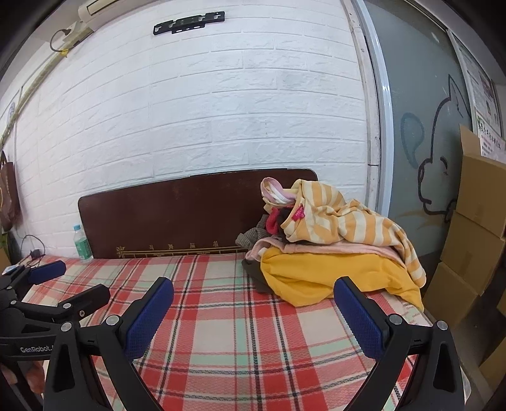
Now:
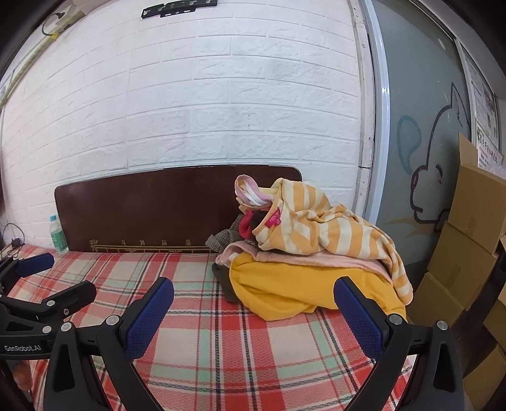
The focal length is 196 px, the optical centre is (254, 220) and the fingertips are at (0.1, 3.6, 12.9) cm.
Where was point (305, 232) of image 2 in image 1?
[326, 224]
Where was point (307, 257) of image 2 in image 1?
[329, 246]
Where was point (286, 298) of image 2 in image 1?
[313, 284]
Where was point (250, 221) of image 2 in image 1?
[277, 218]
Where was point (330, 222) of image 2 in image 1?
[347, 215]
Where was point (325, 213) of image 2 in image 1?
[342, 208]
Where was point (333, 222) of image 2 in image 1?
[349, 215]
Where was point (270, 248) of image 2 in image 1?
[297, 239]
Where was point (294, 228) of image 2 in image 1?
[316, 221]
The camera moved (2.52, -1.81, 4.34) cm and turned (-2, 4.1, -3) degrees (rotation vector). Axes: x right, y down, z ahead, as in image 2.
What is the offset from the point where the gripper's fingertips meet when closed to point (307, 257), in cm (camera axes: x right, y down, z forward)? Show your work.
In image 1: (329, 246)
Lens distortion: small
Without the rotation = (329, 246) rotated by (2, -4.1, 3) degrees = (312, 242)
Parallax in y = 242 - 257 = -15 px
Pixels from centre = 242 - 220 = 22 px
Depth = (focal length × move down - pixels from centre × move ahead) / parallax = (196 × (-1.81) - 22 × 4.34) / (-15) = (-354.76 - 95.48) / (-15) = -450.24 / (-15) = 30.0 cm
Right of the camera ≈ 8.5 cm
Down from the camera ≈ 5.9 cm
Offset = (right, down, depth) - fingertips = (8.5, 5.9, 30.0) - (0.1, 3.6, 12.9) = (8.4, 2.3, 17.1) cm
Is that point where the fingertips would close? no
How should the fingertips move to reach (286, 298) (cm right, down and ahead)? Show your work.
In image 1: (313, 284)
Lens distortion: small
Without the rotation = (313, 284) rotated by (2, -4.1, 3) degrees = (294, 278)
Parallax in y = 278 - 298 = -20 px
Pixels from centre = 278 - 220 = 58 px
Depth = (focal length × move down - pixels from centre × move ahead) / parallax = (196 × (-1.81) - 58 × 4.34) / (-20) = (-354.76 - 251.72) / (-20) = -606.48 / (-20) = 30.3 cm
Right of the camera ≈ 5.3 cm
Down from the camera ≈ 12.8 cm
Offset = (right, down, depth) - fingertips = (5.3, 12.8, 30.3) - (0.1, 3.6, 12.9) = (5.2, 9.2, 17.4) cm
Is that point where the fingertips would close? no
